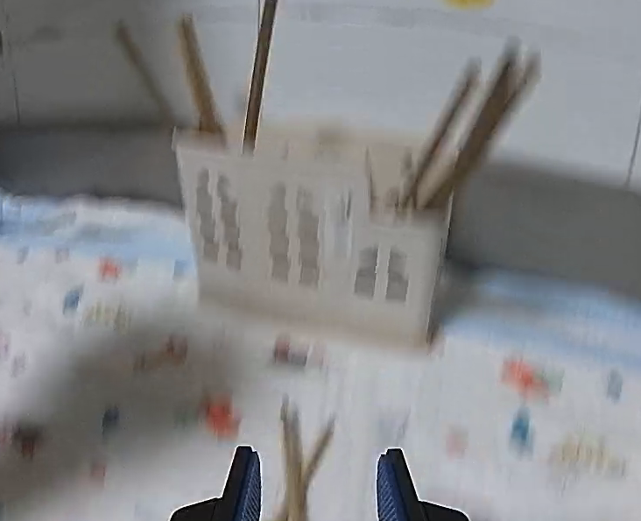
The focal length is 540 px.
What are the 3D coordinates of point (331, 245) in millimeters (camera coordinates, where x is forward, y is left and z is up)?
(361, -7, 10)

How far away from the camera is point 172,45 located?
483 millimetres

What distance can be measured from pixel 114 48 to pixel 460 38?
1.115 ft

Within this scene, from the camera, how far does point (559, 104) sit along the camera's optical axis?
0.40m

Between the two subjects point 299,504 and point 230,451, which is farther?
point 230,451

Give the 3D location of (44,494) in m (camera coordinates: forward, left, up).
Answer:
(0.268, 0.166, -0.135)

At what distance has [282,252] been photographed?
37.9 centimetres

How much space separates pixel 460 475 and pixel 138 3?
496 millimetres

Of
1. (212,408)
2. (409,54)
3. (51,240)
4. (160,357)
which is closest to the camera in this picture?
(212,408)

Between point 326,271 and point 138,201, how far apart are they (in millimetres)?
272

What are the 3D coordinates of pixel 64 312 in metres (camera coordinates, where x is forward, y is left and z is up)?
(0.431, 0.223, -0.040)

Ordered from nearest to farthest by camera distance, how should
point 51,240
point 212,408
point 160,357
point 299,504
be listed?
point 299,504
point 212,408
point 160,357
point 51,240

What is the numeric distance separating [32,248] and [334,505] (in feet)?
1.45

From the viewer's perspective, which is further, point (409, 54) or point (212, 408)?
point (409, 54)

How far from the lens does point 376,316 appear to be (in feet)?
1.24

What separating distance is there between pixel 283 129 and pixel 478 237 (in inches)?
7.51

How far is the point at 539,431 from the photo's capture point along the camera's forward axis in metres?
0.32

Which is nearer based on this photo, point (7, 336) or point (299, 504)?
point (299, 504)

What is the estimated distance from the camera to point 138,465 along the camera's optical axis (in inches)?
11.56

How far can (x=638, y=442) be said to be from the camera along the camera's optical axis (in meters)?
0.30

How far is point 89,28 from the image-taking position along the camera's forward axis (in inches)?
19.62

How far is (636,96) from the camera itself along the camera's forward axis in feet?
1.23

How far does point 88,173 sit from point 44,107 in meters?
0.12
